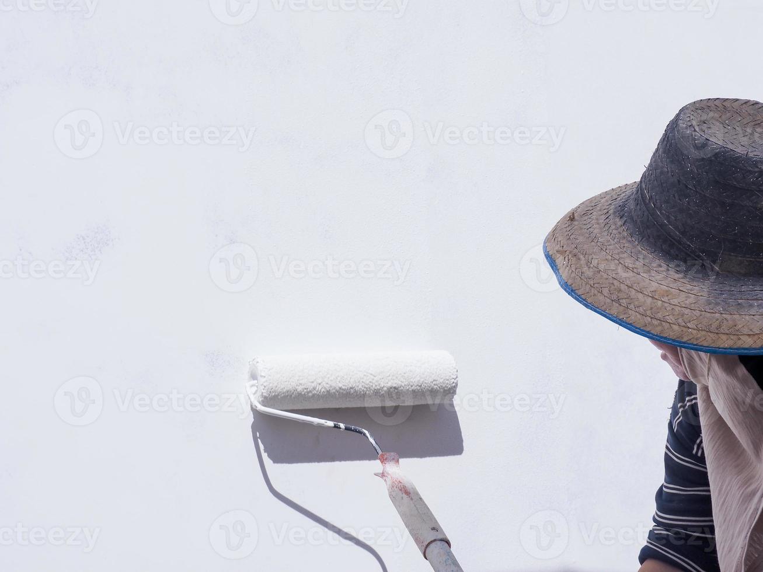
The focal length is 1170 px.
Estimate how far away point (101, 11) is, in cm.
140.8
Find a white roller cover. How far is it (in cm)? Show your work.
Location: (354, 380)
Edges: (253, 380), (457, 377)
Size in pixels = √((457 - 253)² + (380 - 377)²) = 204 px
Physical size ≈ 24.5 cm
Depth = focal length × physical size / size in pixels = 1170 × 24.5 / 204 = 140.5 cm
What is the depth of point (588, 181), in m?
1.519
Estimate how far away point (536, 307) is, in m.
1.498
